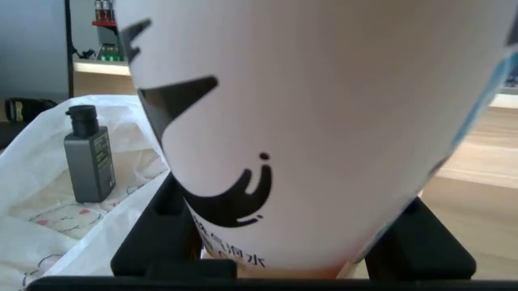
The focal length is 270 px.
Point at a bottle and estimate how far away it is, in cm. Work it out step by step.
Position in the image: (87, 141)
Opposite edges: (80, 105), (95, 201)
Apparent size = √((95 - 80)² + (201 - 105)²) = 97 px
Physical size ≈ 13.9 cm
Distance = focal length × physical size / apparent size = 270 × 13.9 / 97 = 38.7 cm
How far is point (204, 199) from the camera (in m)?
0.07
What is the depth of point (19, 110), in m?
0.69
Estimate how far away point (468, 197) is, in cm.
47.4
